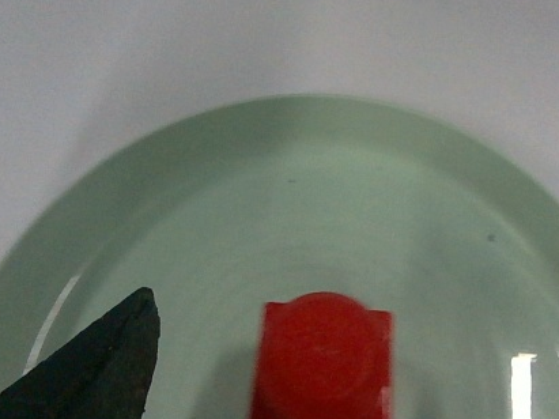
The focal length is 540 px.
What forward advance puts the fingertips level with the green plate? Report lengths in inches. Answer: 2.5
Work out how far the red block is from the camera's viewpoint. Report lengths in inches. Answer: 3.8
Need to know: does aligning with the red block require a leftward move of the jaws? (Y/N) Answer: Y.
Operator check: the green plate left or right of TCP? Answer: left
